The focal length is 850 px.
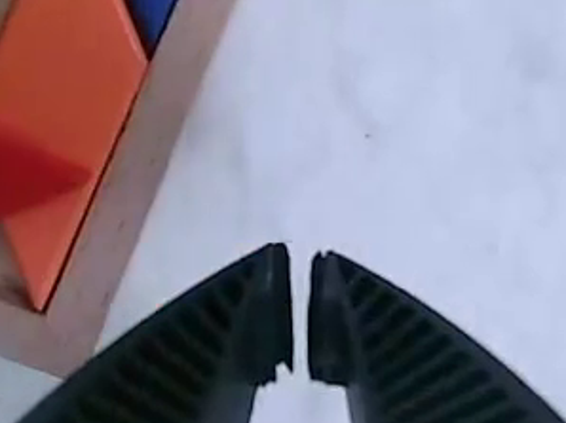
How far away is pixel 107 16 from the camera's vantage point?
0.149 metres

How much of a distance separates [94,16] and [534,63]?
81 millimetres

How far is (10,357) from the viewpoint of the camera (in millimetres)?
164

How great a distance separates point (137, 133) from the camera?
6.20 inches

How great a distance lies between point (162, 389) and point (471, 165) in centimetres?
8.4

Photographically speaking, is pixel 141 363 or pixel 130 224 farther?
pixel 130 224

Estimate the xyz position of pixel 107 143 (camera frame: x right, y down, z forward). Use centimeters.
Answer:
(-3.1, -1.2, 15.4)

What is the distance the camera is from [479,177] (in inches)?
6.39

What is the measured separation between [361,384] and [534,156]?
0.256ft

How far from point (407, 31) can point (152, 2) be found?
4.7cm

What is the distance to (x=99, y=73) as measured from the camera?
0.151m

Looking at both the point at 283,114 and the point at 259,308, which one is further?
the point at 283,114

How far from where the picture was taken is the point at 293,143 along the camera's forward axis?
0.160 meters

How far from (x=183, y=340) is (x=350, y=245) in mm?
61

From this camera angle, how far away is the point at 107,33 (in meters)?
0.150

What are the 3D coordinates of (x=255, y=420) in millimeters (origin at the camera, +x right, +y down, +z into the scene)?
(-5, 40, 168)

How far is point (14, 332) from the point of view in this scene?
163 millimetres

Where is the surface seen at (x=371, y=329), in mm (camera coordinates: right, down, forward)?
(11, 15, 110)

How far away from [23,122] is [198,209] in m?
0.034

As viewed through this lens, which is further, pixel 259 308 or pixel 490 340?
pixel 490 340

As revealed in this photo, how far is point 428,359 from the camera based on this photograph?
0.104 meters
